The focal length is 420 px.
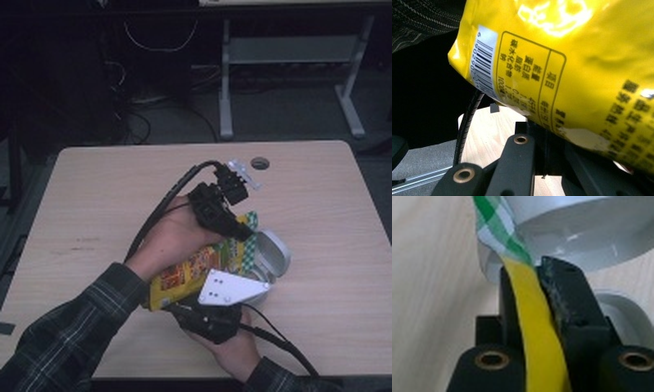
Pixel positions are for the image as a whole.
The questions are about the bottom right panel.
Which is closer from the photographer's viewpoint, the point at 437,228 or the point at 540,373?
the point at 540,373

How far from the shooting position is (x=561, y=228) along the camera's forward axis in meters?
0.160

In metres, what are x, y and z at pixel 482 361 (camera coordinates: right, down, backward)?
(-0.007, 0.012, -0.074)

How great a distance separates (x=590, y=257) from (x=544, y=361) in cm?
11.1

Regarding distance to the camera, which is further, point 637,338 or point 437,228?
point 437,228

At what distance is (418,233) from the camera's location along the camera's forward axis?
0.285 metres

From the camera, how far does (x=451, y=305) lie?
27.9cm

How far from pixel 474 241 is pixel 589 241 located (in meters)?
0.132

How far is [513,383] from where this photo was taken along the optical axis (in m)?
0.067

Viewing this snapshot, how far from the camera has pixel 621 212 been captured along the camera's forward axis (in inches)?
5.92

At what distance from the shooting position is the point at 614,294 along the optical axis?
0.627ft

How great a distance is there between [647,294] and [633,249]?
0.138 m

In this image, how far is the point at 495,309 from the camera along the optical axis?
28.4cm

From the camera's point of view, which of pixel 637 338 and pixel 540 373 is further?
pixel 637 338

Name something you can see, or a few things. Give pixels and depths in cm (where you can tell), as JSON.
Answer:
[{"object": "white bowl", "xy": [604, 212], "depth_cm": 14.8}, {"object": "yellow film", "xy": [540, 361]}]

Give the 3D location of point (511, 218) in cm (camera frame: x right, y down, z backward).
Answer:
(-0.3, -1.8, -9.7)

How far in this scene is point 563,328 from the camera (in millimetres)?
83
